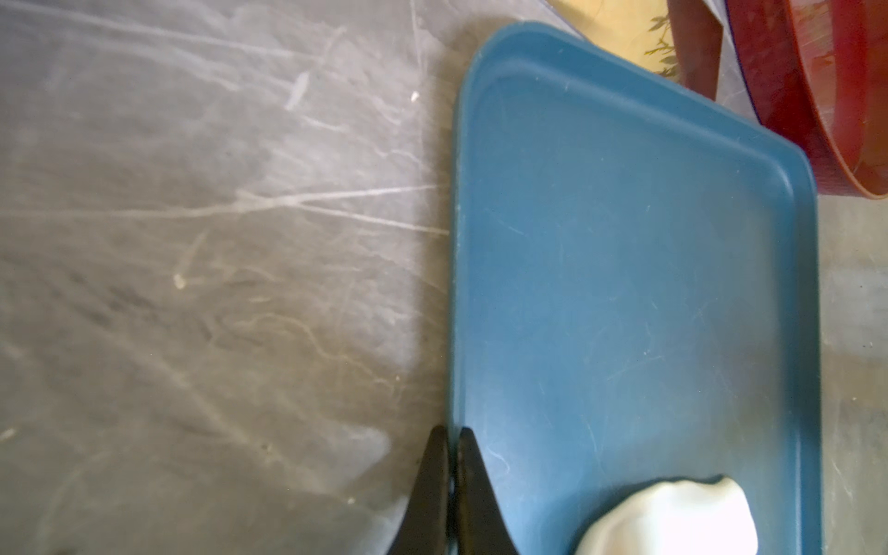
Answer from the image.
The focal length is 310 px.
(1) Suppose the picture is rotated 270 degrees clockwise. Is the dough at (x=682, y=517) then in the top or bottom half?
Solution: Top.
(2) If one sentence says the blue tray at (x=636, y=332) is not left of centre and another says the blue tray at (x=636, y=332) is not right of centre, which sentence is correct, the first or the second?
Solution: The first.
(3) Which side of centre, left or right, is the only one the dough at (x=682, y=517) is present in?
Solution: Right.
